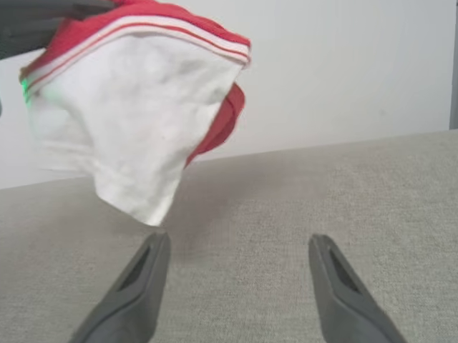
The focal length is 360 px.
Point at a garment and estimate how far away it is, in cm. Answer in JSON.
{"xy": [135, 97], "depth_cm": 21.5}
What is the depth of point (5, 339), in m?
0.25
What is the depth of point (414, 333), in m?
0.18
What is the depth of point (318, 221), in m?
0.27
